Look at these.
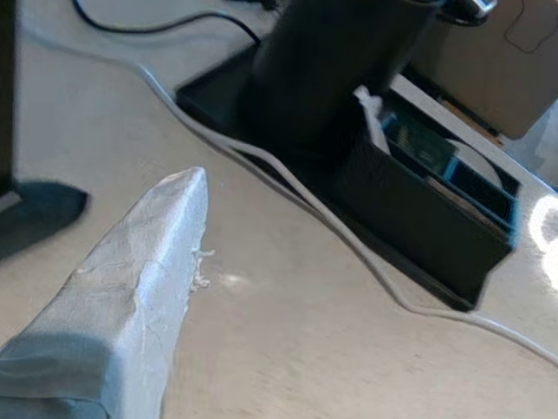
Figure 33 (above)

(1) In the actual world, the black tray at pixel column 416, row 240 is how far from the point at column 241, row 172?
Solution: About 17.9 centimeters
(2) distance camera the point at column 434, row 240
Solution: About 48.7 centimeters
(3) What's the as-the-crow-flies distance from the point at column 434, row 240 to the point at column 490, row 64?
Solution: About 161.1 centimeters
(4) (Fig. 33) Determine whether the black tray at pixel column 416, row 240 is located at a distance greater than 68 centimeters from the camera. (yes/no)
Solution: No
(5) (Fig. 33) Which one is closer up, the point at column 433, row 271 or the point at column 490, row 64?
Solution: The point at column 433, row 271
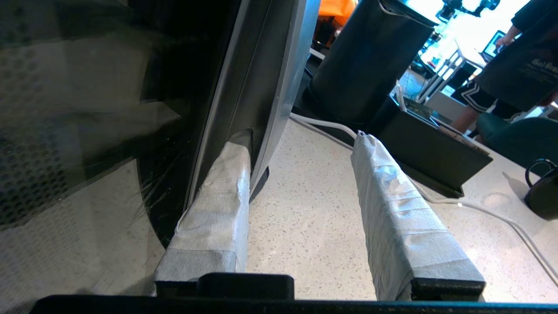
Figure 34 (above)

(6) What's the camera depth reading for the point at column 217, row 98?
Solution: About 12.9 centimeters
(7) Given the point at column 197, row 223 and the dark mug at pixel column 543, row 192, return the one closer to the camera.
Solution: The point at column 197, row 223
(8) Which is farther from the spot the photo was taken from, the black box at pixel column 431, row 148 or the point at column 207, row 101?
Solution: The black box at pixel column 431, row 148
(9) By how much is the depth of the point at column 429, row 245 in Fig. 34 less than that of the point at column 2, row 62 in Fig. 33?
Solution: 21.6 centimeters
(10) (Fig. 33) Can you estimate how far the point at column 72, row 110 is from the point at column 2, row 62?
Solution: About 24.1 centimeters
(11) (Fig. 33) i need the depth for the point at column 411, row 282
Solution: About 51.6 centimeters
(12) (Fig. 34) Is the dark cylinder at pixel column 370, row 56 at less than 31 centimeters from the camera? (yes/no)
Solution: No
